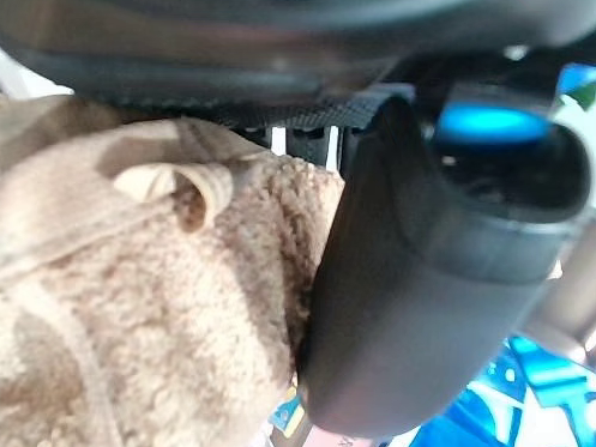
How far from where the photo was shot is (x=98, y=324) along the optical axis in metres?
0.074

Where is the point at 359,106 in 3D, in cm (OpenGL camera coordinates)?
(1.2, 2.2, -6.9)

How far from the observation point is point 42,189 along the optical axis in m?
0.073

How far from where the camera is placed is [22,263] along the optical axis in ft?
0.236

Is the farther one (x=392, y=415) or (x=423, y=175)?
(x=392, y=415)

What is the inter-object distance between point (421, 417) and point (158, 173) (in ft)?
0.249

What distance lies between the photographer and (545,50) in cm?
5.1

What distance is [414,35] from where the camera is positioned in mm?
51

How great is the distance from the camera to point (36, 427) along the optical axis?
6.8 centimetres

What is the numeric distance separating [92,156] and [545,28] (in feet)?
0.266

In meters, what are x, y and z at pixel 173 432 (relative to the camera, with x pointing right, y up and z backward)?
(-0.025, -0.041, -0.072)

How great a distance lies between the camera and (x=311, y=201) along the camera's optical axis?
3.32 inches

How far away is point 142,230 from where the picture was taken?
2.99 inches

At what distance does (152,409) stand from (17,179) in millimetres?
54

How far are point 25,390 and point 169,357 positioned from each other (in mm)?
28
